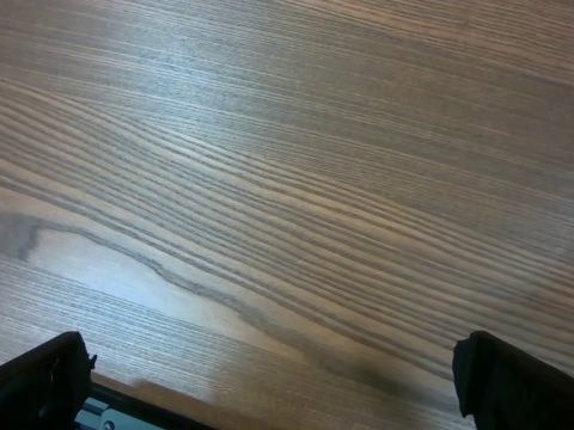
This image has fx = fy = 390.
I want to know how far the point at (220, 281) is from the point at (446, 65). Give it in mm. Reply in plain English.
The distance from the point at (220, 281) to the point at (446, 65) is 244 mm.
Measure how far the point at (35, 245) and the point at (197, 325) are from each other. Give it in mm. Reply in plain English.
As the crow flies, the point at (35, 245) to the point at (197, 325) is 162 mm.
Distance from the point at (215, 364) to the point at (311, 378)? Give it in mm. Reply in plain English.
Straight-line distance, the point at (311, 378) to the point at (215, 364): 81 mm.
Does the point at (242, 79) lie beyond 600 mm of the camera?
nope
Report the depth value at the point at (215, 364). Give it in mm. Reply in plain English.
The distance from the camera to the point at (215, 364) is 326 mm.
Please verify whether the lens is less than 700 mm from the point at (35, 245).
yep
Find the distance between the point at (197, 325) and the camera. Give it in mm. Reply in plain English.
Judging by eye, the point at (197, 325) is 325 mm from the camera.
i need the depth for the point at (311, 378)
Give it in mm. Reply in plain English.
From the viewpoint of this photo, the point at (311, 378) is 319 mm away.
